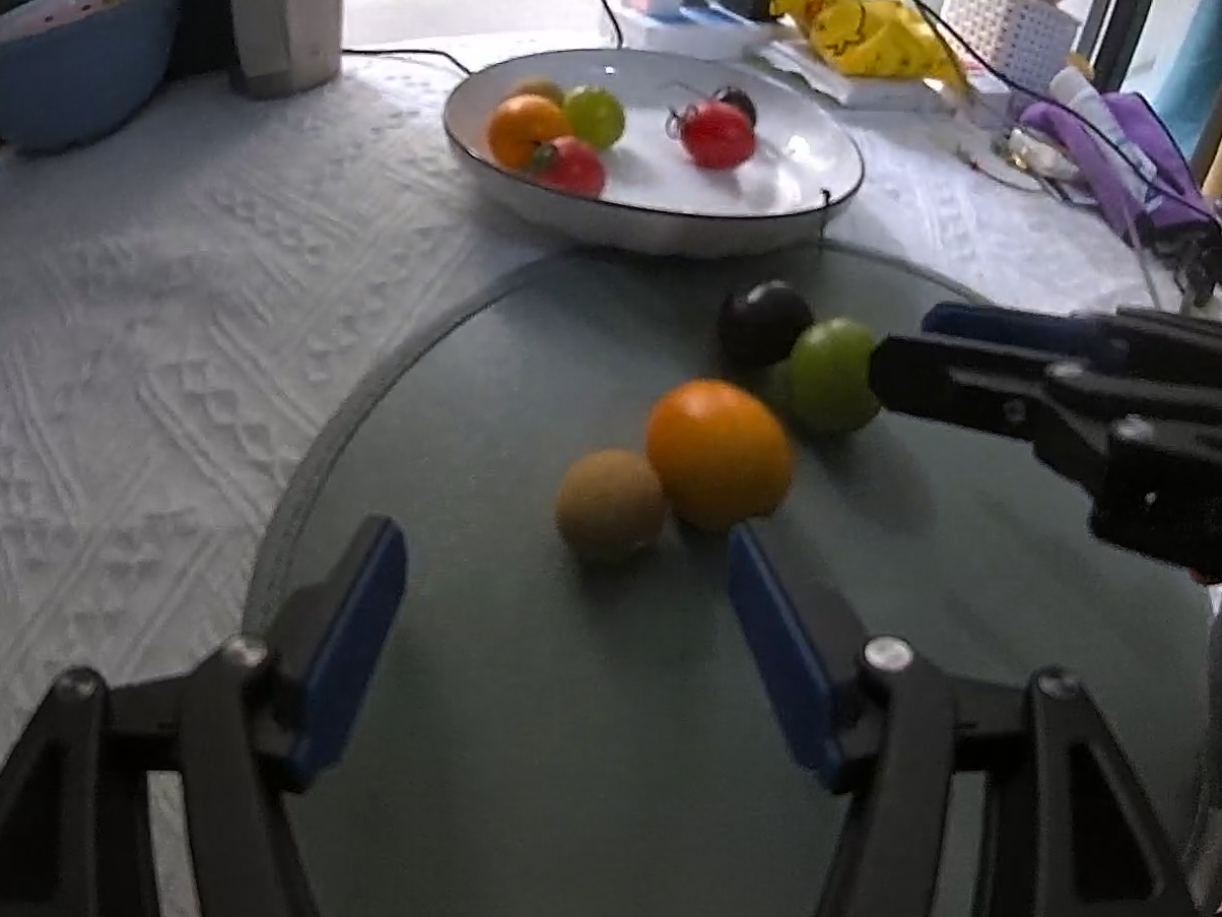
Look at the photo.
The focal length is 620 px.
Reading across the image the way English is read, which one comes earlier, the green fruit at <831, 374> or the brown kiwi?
the brown kiwi
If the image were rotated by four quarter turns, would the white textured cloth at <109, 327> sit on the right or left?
left
